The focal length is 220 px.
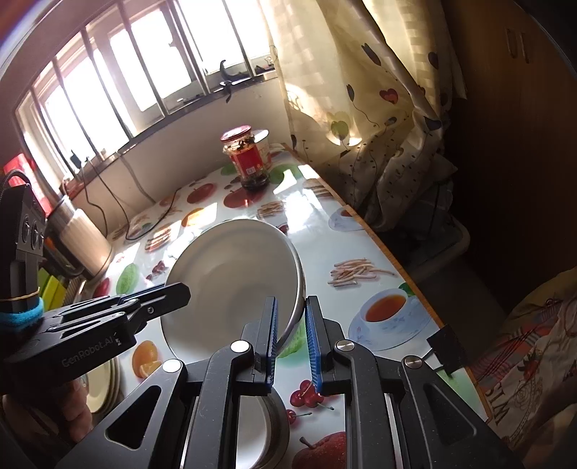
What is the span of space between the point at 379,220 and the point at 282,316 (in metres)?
0.50

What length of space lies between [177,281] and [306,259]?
7.34 inches

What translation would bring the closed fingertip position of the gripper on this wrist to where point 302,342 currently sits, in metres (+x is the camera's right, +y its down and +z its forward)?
(0.015, 0.073, 0.103)

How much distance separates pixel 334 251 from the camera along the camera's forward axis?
30.2 cm

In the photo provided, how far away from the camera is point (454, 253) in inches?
23.00

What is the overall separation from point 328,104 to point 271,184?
23.6cm

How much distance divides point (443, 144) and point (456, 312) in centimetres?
66.1

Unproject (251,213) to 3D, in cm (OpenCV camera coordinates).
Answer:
(-7.1, -6.0, 42.0)

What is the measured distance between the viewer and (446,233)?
610 mm

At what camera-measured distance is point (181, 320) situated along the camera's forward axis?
0.15 m

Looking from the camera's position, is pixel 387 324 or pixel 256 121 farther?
pixel 256 121

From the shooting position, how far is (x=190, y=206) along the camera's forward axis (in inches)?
20.54

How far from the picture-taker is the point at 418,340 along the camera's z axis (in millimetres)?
191

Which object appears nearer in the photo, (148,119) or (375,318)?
(375,318)

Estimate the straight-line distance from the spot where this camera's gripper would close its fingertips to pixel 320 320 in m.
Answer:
0.04

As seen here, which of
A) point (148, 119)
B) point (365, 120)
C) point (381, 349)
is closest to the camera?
point (381, 349)

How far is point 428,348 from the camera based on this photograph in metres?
0.18

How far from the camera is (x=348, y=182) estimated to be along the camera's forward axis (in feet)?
1.79

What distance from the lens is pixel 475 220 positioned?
612 millimetres

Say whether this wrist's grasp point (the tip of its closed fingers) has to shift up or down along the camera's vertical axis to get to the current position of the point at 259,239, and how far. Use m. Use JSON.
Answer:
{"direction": "up", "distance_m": 0.040}

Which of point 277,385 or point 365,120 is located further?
point 365,120

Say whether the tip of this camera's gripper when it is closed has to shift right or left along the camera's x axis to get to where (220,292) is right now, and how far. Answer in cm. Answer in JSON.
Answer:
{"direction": "left", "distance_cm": 5.4}

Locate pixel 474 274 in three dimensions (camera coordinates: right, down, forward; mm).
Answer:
(838, 135, 730)

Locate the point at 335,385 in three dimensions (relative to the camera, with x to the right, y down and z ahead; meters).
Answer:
(0.016, 0.048, 0.064)

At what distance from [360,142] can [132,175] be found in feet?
2.29

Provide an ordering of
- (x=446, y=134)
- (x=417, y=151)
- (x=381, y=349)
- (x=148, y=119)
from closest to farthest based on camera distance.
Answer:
(x=381, y=349) < (x=417, y=151) < (x=148, y=119) < (x=446, y=134)

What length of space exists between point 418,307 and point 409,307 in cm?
1.1
